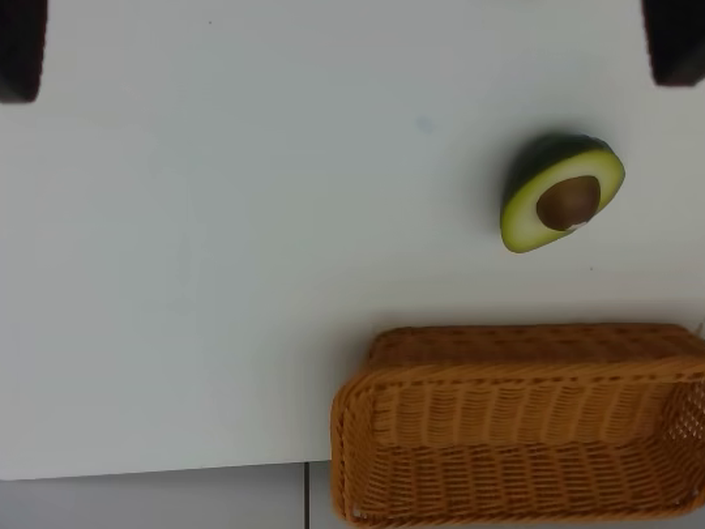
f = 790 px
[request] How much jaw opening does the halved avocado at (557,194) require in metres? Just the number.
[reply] 0.075
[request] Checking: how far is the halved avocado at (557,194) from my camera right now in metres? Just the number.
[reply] 0.438
